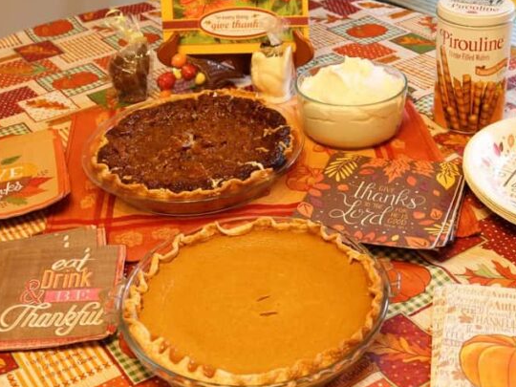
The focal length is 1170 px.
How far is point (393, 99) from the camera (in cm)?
134.8
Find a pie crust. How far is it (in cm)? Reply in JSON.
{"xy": [218, 326], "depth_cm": 108.6}
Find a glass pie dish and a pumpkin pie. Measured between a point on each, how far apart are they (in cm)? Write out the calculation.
Glass pie dish: pixel (243, 343), depth ≈ 106.7 cm
Pumpkin pie: pixel (254, 303), depth ≈ 111.2 cm
Offset in the image plane ≈ 3.2 cm
Depth offset = 111.2 - 106.7 = 4.5 cm
Straight-line distance = sqrt(offset in the image plane^2 + depth offset^2) = sqrt(3.2^2 + 4.5^2) = 5.5 cm
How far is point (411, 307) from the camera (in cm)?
113.6
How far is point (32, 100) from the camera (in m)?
1.549
